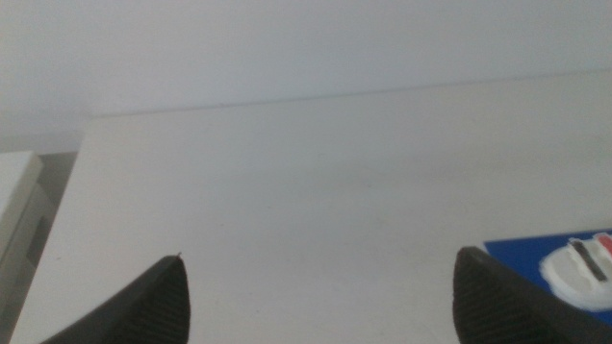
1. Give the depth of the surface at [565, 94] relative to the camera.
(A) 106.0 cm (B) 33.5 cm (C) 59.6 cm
(C)
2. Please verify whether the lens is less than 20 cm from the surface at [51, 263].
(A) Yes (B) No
(B)
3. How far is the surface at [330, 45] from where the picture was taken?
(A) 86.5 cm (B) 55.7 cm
(B)
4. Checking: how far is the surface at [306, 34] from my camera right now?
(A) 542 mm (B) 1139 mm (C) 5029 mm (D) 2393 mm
(A)
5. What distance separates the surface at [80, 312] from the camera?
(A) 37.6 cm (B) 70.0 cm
(A)
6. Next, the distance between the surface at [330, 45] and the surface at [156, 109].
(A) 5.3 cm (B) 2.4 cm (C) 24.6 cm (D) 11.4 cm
(C)
